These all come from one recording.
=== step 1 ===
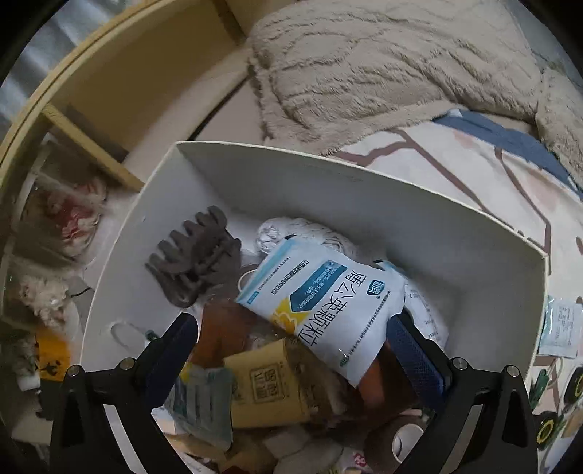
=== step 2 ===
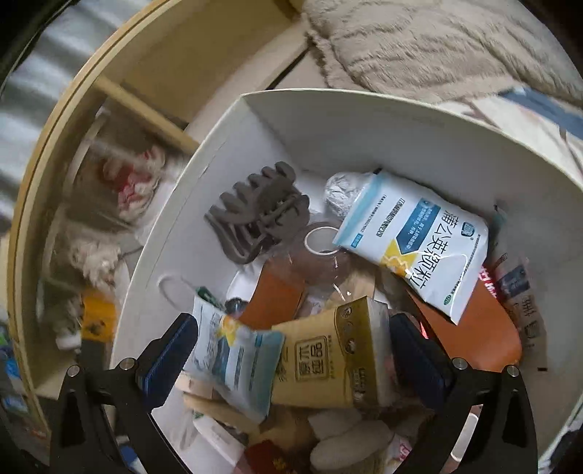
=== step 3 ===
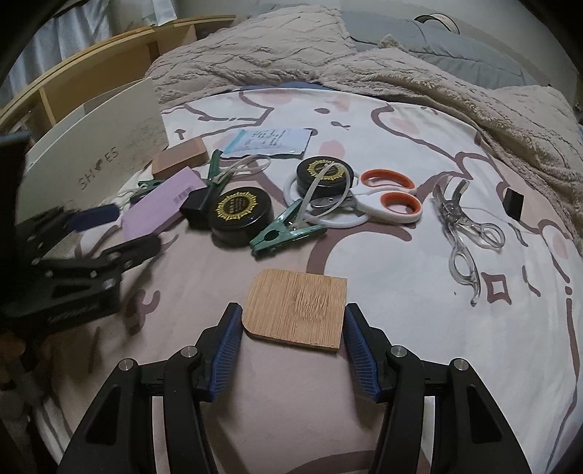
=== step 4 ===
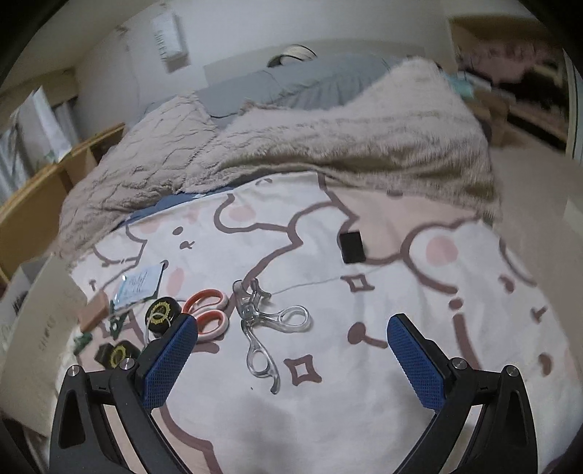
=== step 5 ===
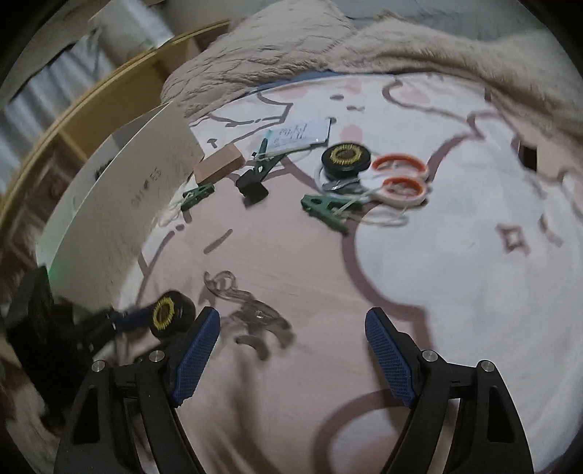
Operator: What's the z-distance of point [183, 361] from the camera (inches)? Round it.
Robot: It's roughly 3 in from the lens.
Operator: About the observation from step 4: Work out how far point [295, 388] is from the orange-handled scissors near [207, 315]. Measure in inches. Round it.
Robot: It comes to 5 in.
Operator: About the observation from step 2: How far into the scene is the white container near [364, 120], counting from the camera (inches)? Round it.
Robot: Its depth is about 4 in.
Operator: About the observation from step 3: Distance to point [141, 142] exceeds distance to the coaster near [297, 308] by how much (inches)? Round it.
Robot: Looks like 4 in.
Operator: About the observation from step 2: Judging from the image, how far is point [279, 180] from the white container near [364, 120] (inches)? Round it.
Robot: Approximately 3 in.
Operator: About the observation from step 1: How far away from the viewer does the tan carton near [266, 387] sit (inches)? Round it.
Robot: Roughly 4 in from the viewpoint.
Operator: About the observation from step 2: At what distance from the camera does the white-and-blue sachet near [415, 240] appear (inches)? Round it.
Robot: That's 5 in.
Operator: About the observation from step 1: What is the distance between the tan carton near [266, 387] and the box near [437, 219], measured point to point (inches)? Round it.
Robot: My estimate is 5 in.
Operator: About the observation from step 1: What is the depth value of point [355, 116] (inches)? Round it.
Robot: Looks like 9 in.
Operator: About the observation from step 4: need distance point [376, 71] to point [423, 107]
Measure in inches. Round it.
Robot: roughly 19 in
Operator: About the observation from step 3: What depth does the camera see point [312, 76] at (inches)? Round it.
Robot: Roughly 15 in from the viewpoint.
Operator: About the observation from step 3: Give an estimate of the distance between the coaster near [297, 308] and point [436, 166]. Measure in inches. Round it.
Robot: About 9 in apart.
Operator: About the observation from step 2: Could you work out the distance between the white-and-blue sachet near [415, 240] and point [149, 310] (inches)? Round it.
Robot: The distance is about 8 in.
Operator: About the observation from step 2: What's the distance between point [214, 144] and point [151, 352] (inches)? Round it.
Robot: 6 in or so.
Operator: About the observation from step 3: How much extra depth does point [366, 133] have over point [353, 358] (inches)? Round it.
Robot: It's 6 in farther away.
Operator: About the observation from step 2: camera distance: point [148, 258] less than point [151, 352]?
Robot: no
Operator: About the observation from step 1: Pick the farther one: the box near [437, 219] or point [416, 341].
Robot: The box near [437, 219].
